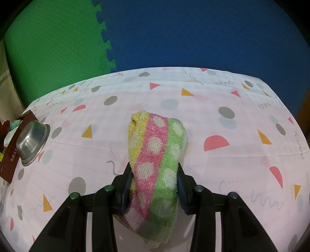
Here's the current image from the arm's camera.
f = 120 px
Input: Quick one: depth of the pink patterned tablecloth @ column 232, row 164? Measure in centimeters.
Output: 11.3 centimeters.
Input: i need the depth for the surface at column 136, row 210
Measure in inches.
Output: 3.1 inches.
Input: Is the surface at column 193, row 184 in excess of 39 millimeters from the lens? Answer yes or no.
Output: Yes.
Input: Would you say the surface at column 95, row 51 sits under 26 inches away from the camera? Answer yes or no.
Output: Yes.
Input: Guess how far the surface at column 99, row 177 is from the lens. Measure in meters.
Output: 0.125 meters.
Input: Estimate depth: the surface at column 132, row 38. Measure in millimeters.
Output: 264 millimeters.
